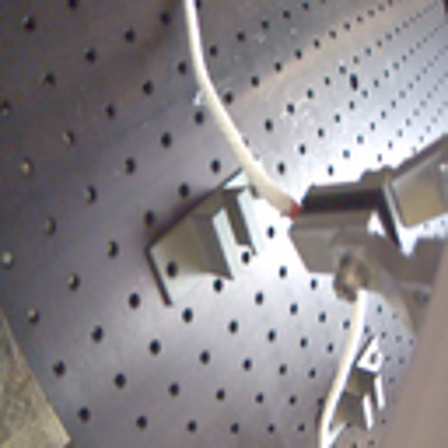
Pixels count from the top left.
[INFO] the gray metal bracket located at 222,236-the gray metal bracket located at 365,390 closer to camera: gray metal bracket located at 222,236
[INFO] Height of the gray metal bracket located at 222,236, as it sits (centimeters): 3.0
